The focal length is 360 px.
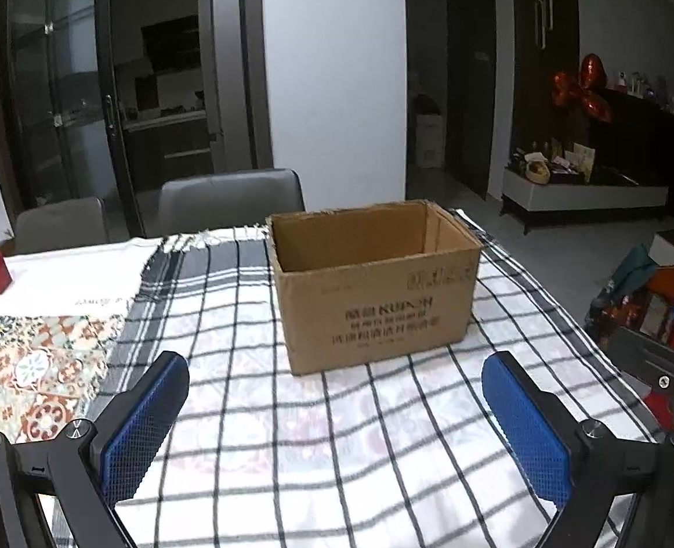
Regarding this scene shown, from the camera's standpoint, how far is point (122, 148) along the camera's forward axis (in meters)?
1.417

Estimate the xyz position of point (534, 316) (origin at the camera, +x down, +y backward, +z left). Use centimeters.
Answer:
(7.1, -50.1, -31.1)

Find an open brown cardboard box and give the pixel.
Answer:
(376, 283)

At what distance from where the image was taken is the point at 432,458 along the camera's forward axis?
326mm

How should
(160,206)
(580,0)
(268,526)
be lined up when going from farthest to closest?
(580,0) → (160,206) → (268,526)

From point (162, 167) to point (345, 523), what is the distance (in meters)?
3.675

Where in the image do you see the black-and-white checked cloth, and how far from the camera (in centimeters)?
[310, 437], 35.7 centimeters

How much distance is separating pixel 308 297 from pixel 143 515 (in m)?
0.296

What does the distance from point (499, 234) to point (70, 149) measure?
107.78 inches

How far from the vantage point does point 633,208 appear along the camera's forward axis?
2.422 m

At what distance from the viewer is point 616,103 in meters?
2.030

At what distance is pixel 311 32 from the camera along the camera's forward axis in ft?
3.952

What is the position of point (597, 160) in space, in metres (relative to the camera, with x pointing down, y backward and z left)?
(-0.916, -2.307, -2.201)

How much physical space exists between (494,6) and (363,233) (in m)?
2.794

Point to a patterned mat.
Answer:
[20,368]

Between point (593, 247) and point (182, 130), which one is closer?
point (593, 247)

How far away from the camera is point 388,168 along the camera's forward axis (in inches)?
62.21

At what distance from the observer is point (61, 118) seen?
4.166ft

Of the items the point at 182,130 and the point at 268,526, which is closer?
the point at 268,526

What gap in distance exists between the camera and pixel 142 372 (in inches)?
16.88
